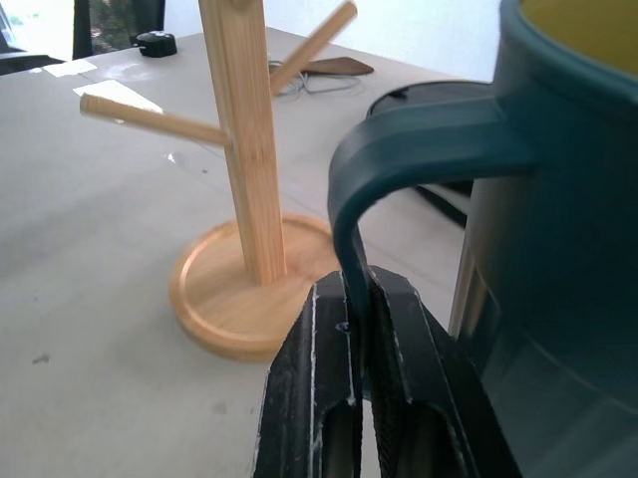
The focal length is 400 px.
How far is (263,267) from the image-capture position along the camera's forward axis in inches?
9.65

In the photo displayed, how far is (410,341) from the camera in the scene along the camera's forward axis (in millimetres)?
65

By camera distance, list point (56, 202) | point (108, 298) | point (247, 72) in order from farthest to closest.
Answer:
point (56, 202)
point (108, 298)
point (247, 72)

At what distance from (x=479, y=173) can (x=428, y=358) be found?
1.20 inches

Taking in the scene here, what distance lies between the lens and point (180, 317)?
0.799 ft

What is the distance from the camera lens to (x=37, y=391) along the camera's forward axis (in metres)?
0.22

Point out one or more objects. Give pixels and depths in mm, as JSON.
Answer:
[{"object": "table", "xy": [89, 248], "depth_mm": 304}, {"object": "wooden mug tree", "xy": [244, 179], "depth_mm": 202}]

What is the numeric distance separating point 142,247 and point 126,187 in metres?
0.09

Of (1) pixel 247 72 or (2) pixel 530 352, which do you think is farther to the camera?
(1) pixel 247 72

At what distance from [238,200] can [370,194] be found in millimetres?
161

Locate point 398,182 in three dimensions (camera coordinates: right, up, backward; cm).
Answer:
(1.3, 0.9, -6.0)

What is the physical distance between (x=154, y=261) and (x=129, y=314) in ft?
0.16

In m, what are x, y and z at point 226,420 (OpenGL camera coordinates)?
(-0.045, -0.095, -0.205)

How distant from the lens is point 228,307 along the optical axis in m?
0.25

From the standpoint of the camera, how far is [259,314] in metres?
0.24

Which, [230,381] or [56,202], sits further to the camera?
[56,202]

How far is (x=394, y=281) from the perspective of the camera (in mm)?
80

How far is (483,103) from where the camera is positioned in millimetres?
68
